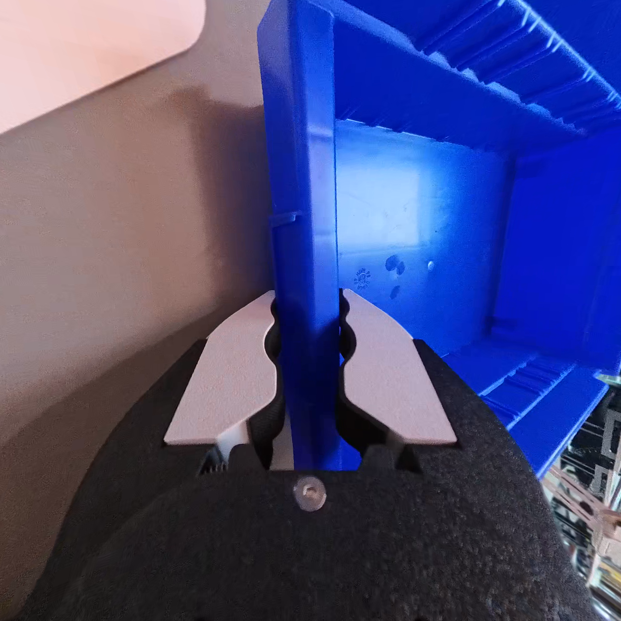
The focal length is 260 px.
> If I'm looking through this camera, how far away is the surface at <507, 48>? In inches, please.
4.2
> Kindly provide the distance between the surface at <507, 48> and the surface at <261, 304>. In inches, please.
5.7
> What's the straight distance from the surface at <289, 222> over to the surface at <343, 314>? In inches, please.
1.8
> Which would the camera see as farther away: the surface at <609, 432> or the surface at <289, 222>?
surface at <609, 432>
